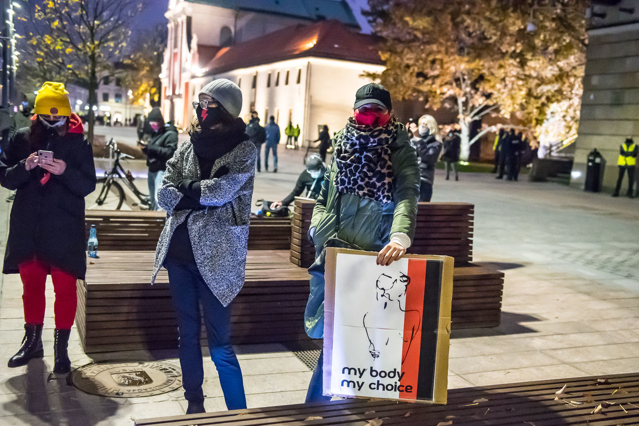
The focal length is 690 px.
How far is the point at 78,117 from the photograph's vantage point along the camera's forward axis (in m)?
4.73

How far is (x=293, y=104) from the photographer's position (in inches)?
1999

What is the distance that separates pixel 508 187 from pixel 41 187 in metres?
20.4

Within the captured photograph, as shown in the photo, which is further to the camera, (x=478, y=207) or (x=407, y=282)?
(x=478, y=207)

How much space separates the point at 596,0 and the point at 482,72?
14188 millimetres

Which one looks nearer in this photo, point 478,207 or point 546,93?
point 478,207

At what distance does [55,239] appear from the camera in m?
4.48

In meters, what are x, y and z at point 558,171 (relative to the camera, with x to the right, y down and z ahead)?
(9.45, -1.65, 27.34)

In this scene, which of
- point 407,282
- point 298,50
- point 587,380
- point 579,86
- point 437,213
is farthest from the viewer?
point 298,50

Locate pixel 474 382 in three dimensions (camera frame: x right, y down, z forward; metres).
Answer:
(1.12, 1.22, 4.99)

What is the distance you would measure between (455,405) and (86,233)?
519cm

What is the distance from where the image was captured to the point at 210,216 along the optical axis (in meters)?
3.53

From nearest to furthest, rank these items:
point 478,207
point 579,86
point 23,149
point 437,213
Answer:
point 23,149, point 437,213, point 478,207, point 579,86

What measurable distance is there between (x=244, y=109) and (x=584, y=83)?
42.5m

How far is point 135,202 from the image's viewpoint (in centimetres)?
1272

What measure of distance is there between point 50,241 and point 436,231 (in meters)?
3.57

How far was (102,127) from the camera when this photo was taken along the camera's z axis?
68.8 m

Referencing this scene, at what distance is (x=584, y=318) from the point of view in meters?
6.94

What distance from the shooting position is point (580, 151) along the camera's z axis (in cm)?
2411

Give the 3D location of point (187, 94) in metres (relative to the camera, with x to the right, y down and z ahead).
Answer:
(-14.68, -13.18, 77.00)

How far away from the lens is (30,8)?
86.8 feet

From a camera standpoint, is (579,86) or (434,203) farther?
(579,86)

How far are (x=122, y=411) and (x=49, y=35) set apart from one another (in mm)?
26832
